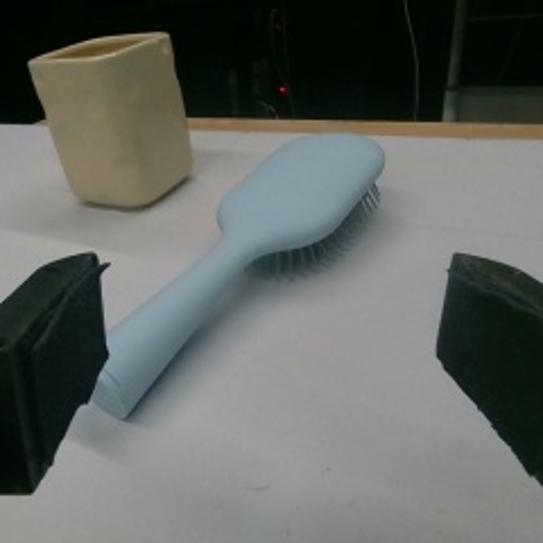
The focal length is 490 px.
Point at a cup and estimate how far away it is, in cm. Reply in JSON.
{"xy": [105, 80], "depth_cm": 30.4}
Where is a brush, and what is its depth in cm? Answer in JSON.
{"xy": [304, 197], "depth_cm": 25.2}
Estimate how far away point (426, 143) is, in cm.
38.7
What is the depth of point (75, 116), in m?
0.33
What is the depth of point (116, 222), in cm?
34.9
